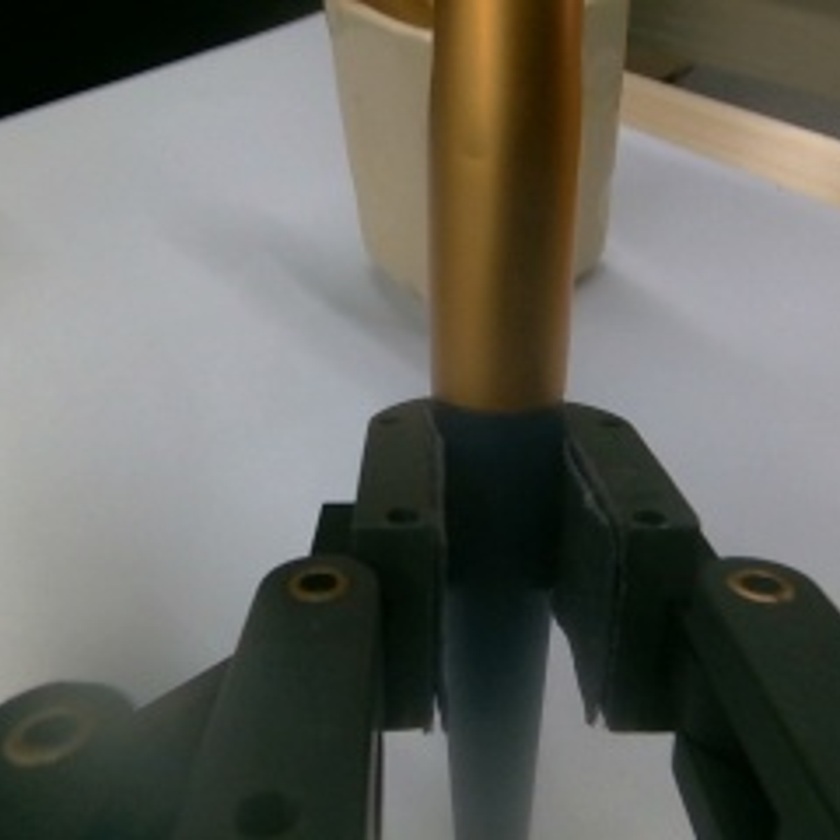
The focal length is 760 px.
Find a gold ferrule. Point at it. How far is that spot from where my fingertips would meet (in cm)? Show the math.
Where the fingertips would meet: at (485, 463), depth ≈ 11.2 cm
Gold ferrule: at (505, 43), depth ≈ 6.9 cm
Ahead = object depth − fingertip depth = 6.9 − 11.2 = -4.3 cm
Right of the fingertips ≈ -0.2 cm
Down from the fingertips ≈ -4.1 cm
Straight-line distance = √(ahead² + right² + down²) = √((-4.3)² + (-0.2)² + (-4.1)²) = 5.9 cm
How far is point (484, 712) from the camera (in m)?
0.092
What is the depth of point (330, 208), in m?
0.368
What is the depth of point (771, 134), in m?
0.425
